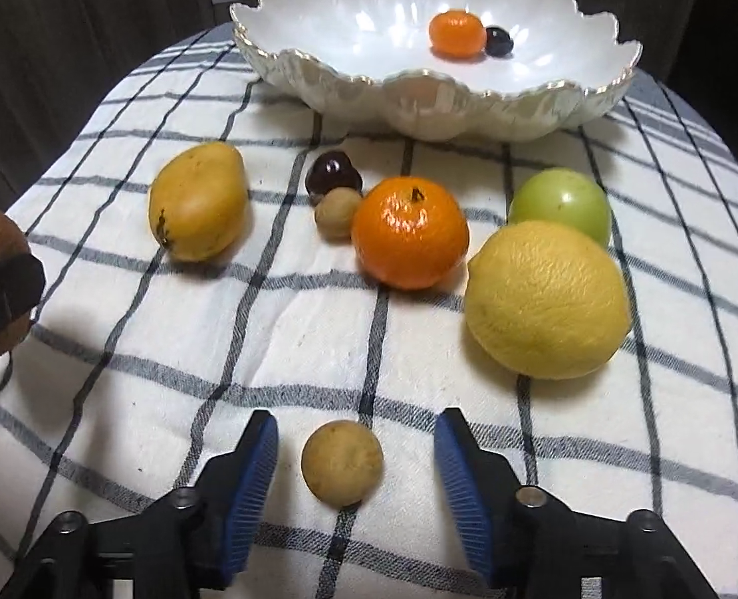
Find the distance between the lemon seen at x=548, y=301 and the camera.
It's roughly 4.5 inches from the lens.
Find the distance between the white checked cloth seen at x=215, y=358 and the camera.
It's roughly 6.1 inches from the lens.
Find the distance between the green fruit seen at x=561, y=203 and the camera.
It's roughly 5.9 inches from the lens.
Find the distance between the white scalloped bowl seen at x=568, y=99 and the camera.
It's roughly 6.2 inches from the lens.
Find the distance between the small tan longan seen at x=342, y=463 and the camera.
It's roughly 4.4 inches from the lens.
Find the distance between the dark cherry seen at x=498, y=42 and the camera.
It's roughly 10.9 inches from the lens.
